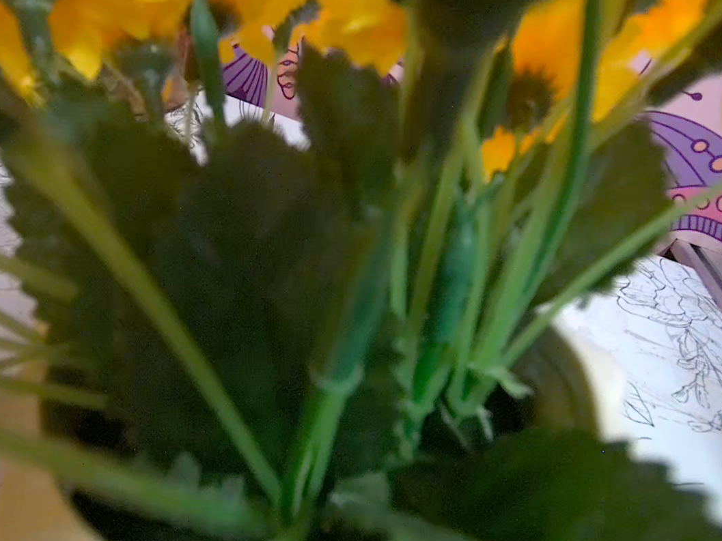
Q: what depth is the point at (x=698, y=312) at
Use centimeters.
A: The point at (x=698, y=312) sits about 33.6 centimeters away.
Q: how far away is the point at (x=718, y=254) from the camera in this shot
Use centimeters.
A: About 42.2 centimeters.
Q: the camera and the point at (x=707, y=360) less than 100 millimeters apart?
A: No.
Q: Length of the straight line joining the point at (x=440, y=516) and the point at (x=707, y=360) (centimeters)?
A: I get 29.2 centimeters.
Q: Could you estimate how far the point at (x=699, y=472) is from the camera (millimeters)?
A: Around 218 millimeters.
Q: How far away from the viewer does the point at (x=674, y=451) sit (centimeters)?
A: Close to 22.3 centimeters.
